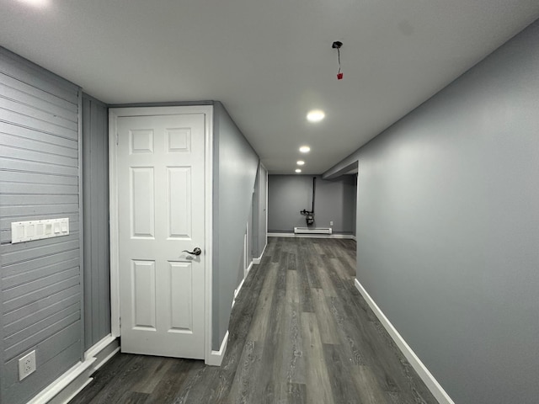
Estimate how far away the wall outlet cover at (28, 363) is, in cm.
134.6
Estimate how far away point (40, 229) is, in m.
1.406
